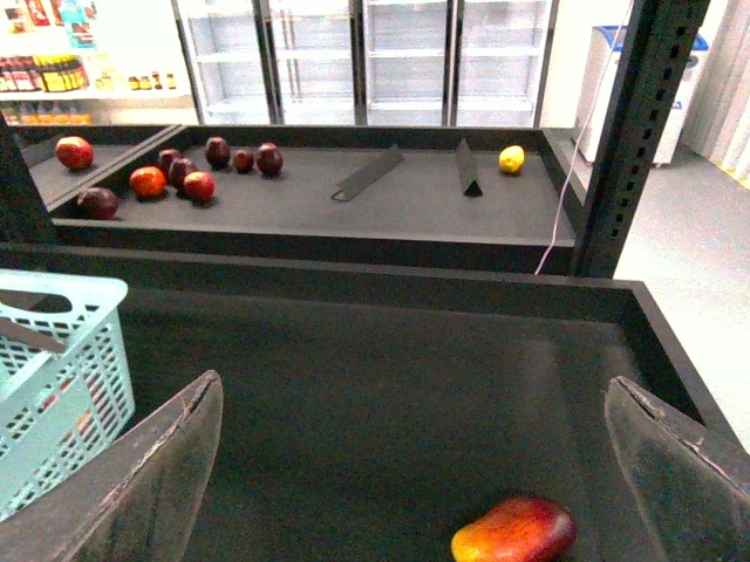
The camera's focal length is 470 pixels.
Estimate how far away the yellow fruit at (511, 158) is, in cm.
130.0
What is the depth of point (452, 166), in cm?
138.7
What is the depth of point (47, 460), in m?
0.46
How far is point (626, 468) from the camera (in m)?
0.09
